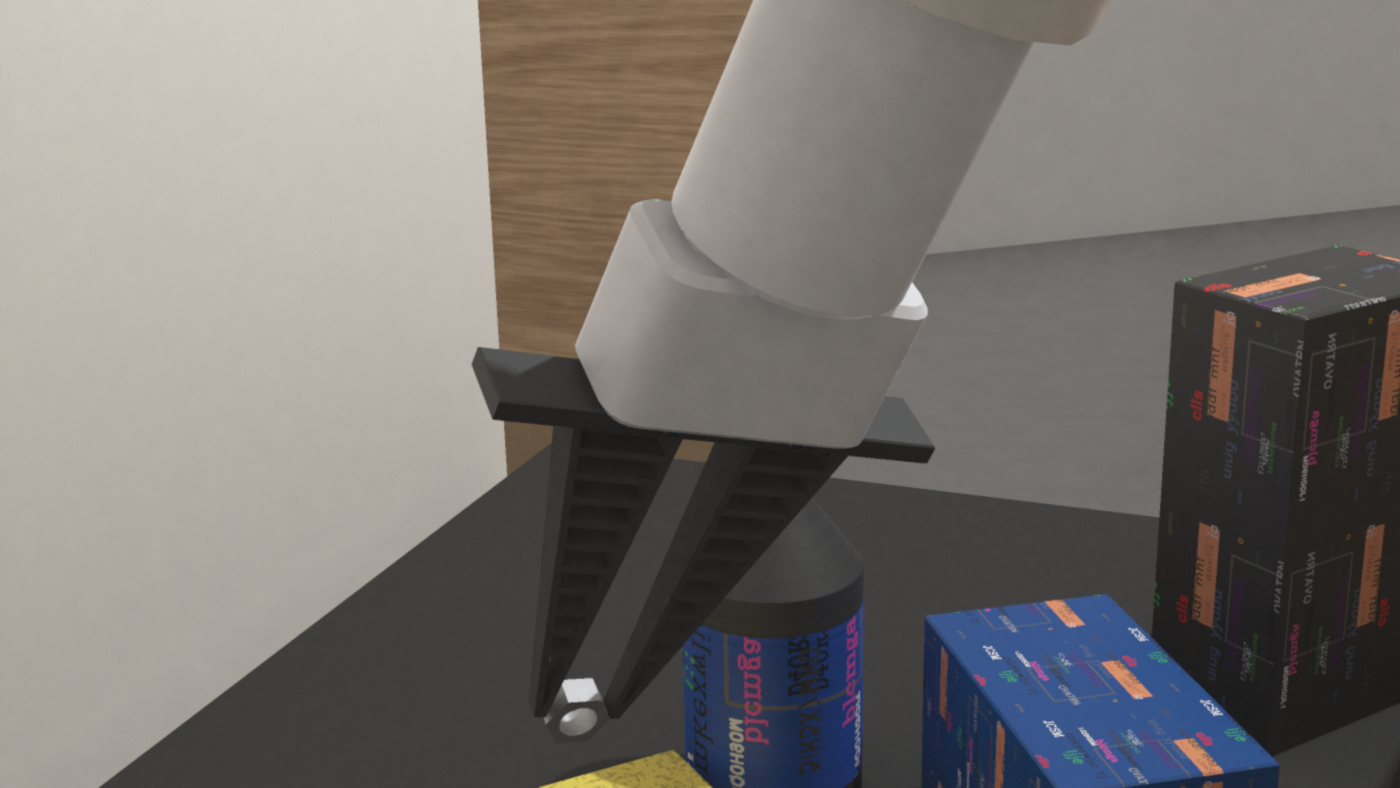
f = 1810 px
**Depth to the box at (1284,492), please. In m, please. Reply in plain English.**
0.659m, roughly.

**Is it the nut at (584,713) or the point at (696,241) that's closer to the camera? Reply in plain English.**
That would be the point at (696,241).

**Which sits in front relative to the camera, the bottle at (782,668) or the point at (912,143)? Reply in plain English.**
The point at (912,143) is closer.

